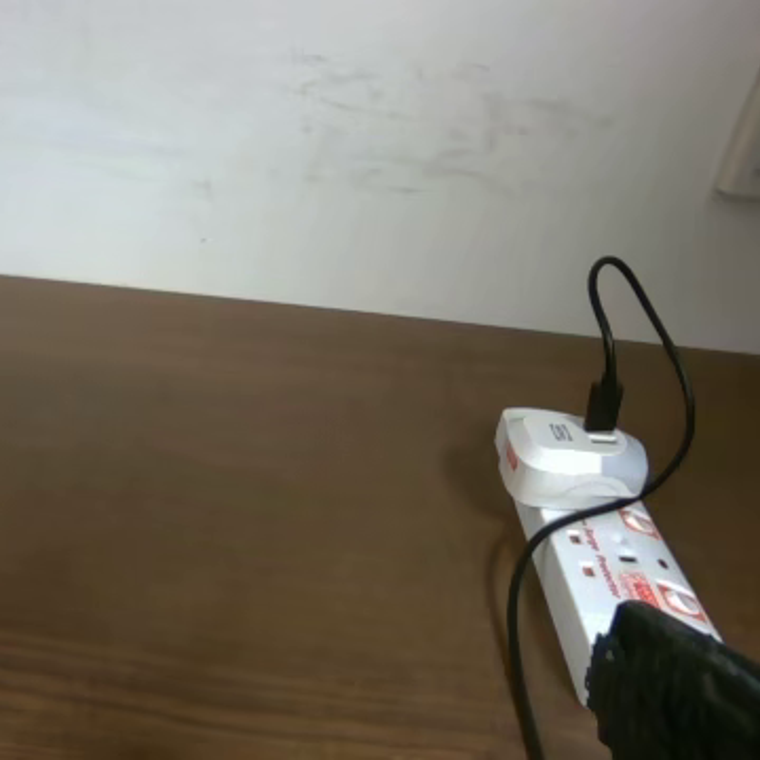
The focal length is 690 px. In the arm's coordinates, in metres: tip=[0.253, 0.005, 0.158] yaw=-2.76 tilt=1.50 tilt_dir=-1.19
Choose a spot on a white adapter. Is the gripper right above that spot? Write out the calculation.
White adapter: pixel (571, 467)
Where the gripper would land: below the image
Offset right in the image ≈ 0.155 m
Offset up in the image ≈ 0.216 m
Image right, in the arm's axes = (cos(yaw), sin(yaw)) = (cos(-2.76), sin(-2.76)) = (-0.928, -0.372)
Image up, in the arm's axes = (-sin(yaw), cos(yaw)) = (0.372, -0.928)
Move = offset right × image right + offset up × image up = 0.155 × (-0.928, -0.372) + 0.216 × (0.372, -0.928) = (-0.063, -0.258) m
Goal = tip + move = (0.253, 0.005) + (-0.063, -0.258) = (0.190, -0.253) m
Length of the move = √((-0.063)² + (-0.258)²) = 0.266 m
Lined up (within 0.02 m)? 0.266 ≥ 0.02, so no
